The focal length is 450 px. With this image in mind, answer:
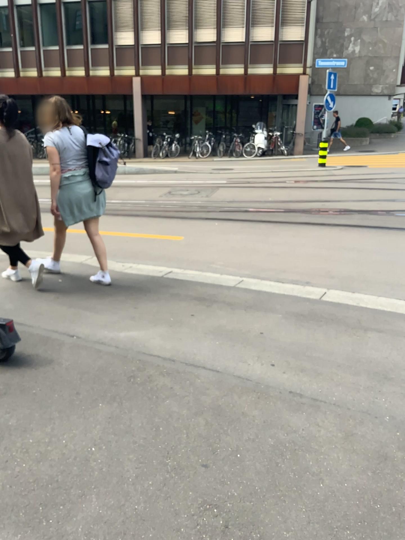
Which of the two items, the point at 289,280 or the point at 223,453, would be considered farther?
the point at 289,280

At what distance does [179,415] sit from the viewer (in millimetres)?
2318

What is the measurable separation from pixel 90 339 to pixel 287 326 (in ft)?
4.63

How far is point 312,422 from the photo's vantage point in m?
2.25

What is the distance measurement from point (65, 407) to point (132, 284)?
197 cm

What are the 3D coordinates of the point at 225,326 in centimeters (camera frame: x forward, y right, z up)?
(335, 18, -46)

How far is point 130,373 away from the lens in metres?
2.71

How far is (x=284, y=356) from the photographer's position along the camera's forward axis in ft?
9.52

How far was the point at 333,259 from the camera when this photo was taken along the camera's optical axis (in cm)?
476

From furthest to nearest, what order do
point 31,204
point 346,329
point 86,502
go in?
point 31,204
point 346,329
point 86,502

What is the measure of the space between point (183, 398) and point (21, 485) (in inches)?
35.2

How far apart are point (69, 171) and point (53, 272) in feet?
3.62

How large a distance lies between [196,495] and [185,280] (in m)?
2.68

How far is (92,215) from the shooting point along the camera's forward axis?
4.13 metres

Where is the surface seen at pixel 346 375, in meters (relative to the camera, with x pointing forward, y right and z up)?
(2.67, 0.85, -0.66)

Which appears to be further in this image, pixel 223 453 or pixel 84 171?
pixel 84 171

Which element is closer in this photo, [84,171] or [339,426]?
[339,426]

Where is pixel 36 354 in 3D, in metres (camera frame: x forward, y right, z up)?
(2.93, -1.07, -0.58)

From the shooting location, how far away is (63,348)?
9.91 ft

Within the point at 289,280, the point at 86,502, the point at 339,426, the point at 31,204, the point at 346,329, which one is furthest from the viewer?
the point at 289,280

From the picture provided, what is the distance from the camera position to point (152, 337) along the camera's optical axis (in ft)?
10.4

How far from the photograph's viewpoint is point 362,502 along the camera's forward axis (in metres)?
1.78

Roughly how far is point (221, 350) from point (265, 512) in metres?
1.31
